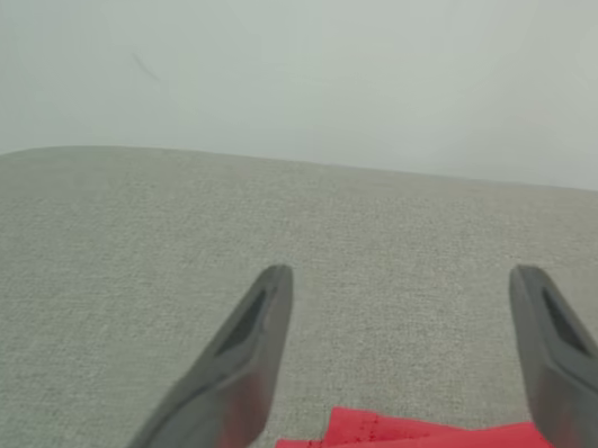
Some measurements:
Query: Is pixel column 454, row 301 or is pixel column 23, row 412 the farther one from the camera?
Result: Pixel column 454, row 301.
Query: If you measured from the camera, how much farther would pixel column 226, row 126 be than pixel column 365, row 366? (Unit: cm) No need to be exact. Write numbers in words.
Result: Thirty-six centimetres.
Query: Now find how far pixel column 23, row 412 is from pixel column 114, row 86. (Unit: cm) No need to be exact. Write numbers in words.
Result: Forty-three centimetres.
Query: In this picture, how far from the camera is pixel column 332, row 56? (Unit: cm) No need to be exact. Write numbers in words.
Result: Fifty-five centimetres.
